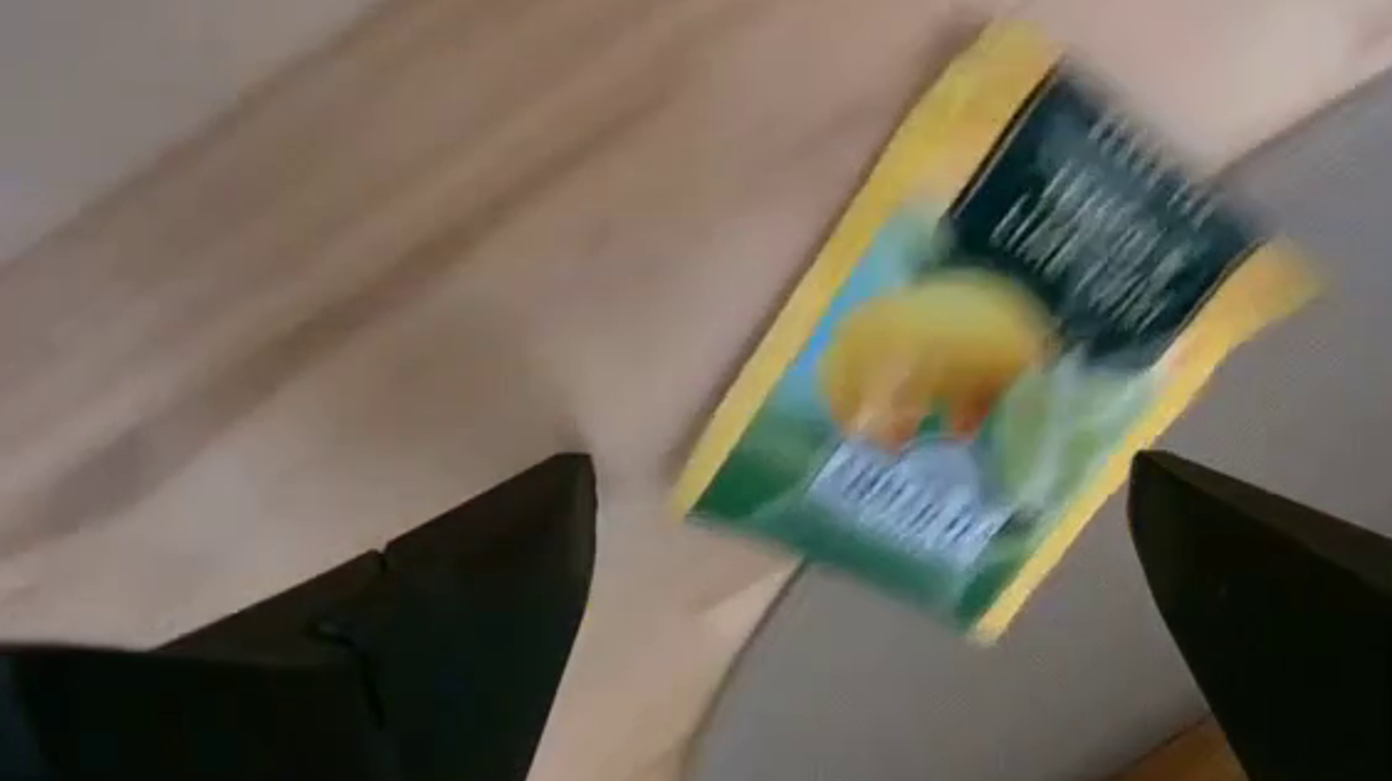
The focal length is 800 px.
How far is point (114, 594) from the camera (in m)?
0.092
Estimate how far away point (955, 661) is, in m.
0.140
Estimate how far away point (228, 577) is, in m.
0.095
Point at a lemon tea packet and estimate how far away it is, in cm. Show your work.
Location: (1042, 280)
Edge pixels: (807, 557), (1157, 147)
Size in pixels = sqrt((1157 - 807)^2 + (557 - 147)^2) = 539 px
Real size ≈ 7.1 cm
Depth = focal length * real size / size in pixels = 800 * 7.1 / 539 = 10.5 cm
